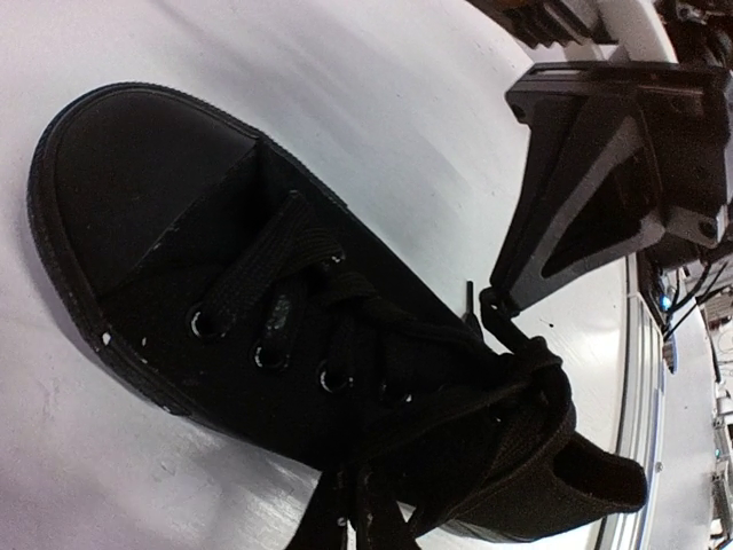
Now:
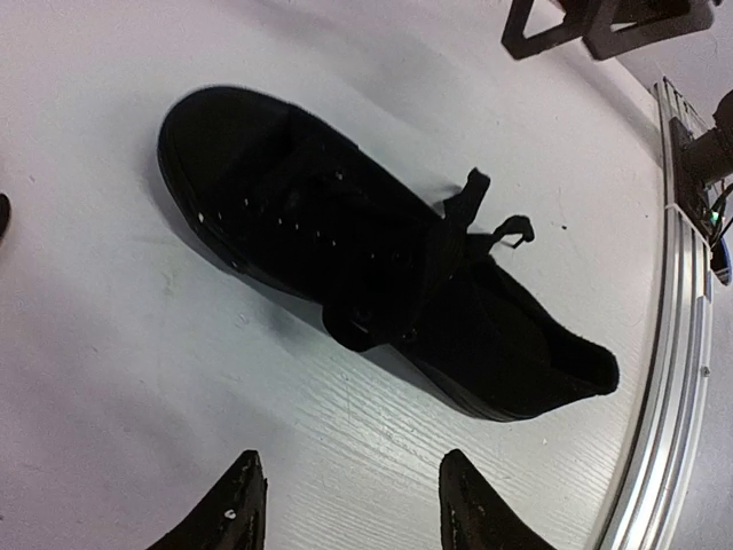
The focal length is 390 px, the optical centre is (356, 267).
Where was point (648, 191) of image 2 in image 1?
[615, 278]
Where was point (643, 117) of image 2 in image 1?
hidden
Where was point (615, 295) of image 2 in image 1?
[590, 397]
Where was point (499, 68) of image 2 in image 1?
[494, 125]
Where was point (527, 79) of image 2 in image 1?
[518, 143]
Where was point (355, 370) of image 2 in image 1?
hidden
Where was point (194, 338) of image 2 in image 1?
[90, 495]
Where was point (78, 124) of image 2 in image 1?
out of view
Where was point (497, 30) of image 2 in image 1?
[490, 81]
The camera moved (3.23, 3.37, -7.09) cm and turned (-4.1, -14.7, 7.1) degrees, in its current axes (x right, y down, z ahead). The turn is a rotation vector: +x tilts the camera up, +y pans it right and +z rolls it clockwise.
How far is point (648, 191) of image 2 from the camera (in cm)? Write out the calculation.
Same point in image 1: (615, 278)
Lens distortion: too large to triangulate
Depth by eye: about 34.4 cm
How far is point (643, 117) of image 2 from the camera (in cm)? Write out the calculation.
Same point in image 1: hidden, so can't triangulate
Depth by eye: about 40.9 cm
